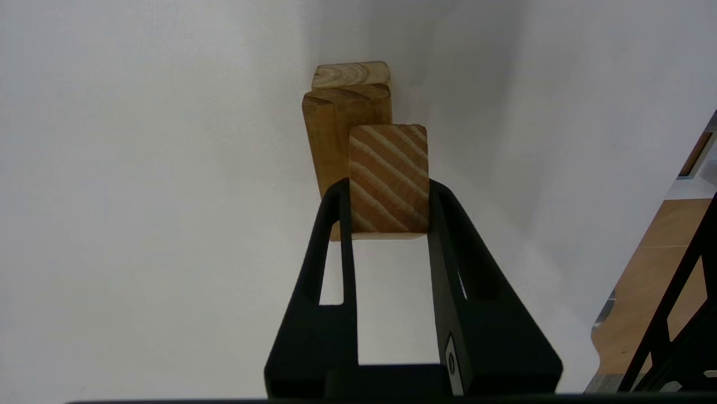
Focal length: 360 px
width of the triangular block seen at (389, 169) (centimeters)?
2.4 cm
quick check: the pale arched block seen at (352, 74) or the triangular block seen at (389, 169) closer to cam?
The triangular block
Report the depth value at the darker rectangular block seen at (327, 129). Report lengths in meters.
0.115 m
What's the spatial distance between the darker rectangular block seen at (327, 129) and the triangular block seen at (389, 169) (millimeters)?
24 mm
